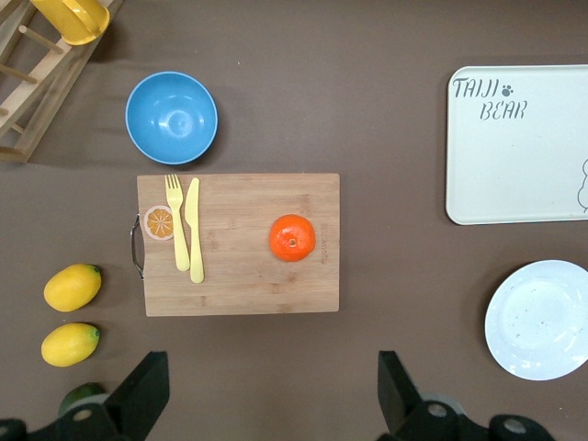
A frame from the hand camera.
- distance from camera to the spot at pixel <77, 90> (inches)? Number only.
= 22
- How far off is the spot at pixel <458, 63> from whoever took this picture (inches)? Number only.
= 23
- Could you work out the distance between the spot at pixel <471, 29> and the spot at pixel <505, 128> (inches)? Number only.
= 7
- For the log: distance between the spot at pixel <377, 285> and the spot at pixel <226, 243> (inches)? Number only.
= 11
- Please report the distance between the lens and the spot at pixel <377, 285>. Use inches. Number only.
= 25
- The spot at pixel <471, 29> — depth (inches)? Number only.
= 23
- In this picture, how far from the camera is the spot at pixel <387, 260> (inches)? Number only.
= 25
